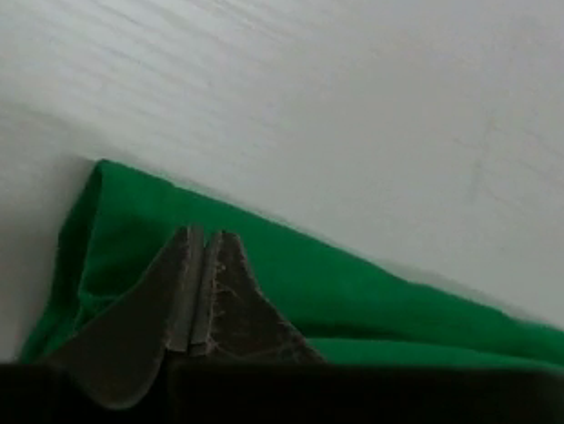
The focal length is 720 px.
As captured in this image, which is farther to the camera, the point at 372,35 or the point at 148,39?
the point at 372,35

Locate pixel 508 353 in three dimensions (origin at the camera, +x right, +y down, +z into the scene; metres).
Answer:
(0.085, 0.053, 0.278)

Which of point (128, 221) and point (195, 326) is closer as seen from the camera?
point (195, 326)

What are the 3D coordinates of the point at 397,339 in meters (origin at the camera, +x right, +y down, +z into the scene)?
(0.039, 0.043, 0.251)

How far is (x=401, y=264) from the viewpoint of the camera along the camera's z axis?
24.8cm

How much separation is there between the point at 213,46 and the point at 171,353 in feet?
0.427

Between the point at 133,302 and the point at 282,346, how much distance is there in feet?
0.085

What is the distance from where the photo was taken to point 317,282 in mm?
232

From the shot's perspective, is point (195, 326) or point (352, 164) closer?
point (195, 326)

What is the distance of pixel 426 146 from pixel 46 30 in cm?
12.7

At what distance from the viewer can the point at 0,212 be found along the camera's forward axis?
18.4 centimetres

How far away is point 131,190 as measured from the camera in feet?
0.641

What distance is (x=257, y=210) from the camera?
0.218 meters

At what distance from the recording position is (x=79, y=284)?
0.195m

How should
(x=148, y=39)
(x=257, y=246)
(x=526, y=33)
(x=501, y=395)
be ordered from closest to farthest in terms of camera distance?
1. (x=501, y=395)
2. (x=148, y=39)
3. (x=257, y=246)
4. (x=526, y=33)

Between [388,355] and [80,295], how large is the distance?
0.104m

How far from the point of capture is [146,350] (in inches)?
3.32

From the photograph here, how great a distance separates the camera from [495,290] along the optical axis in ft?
0.890

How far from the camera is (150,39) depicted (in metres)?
0.189

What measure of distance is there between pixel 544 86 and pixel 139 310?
0.201 meters

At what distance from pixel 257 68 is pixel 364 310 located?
0.090 meters

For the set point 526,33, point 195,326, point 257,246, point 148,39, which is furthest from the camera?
point 526,33

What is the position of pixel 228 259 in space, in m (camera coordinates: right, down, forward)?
(-0.009, 0.008, 0.124)
